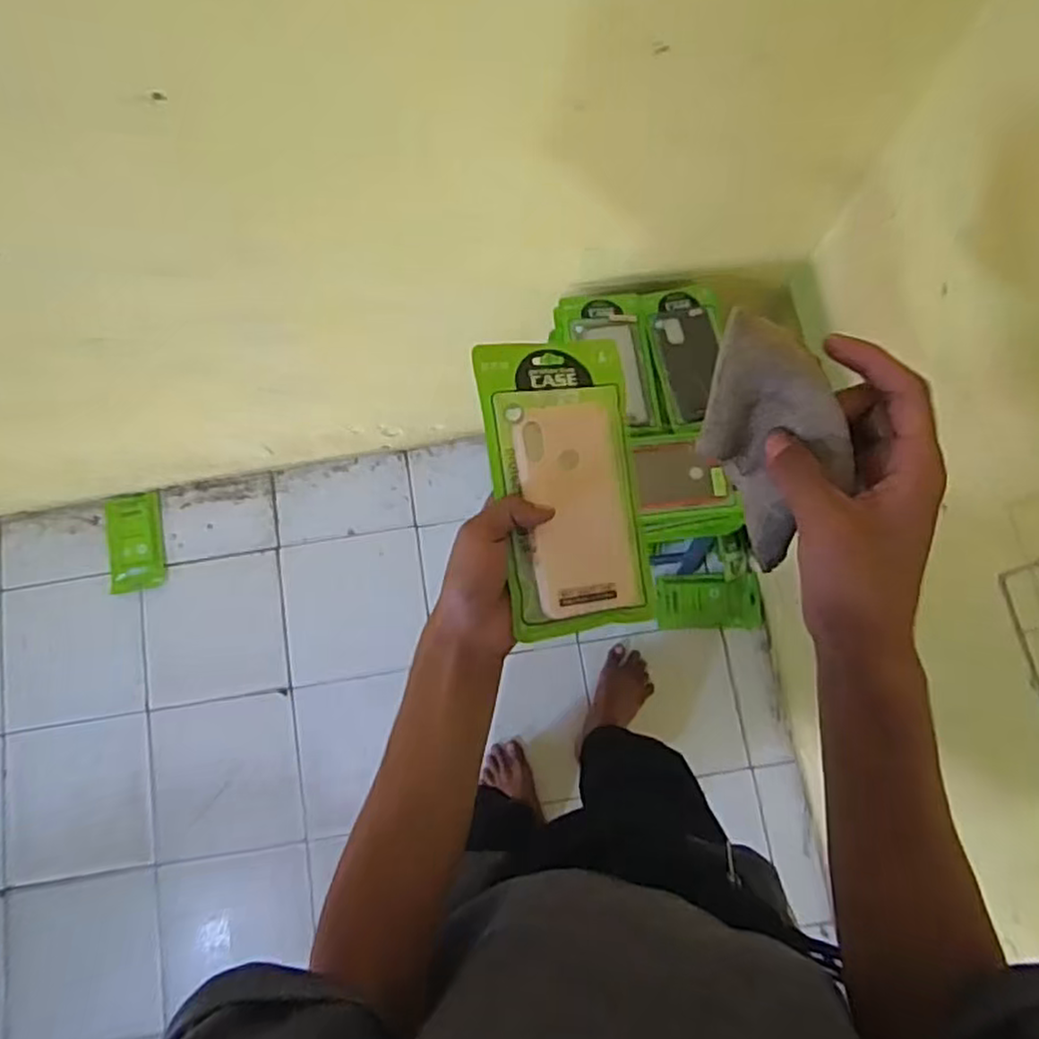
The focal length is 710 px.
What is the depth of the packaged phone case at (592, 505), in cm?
51.4
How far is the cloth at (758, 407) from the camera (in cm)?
37.9
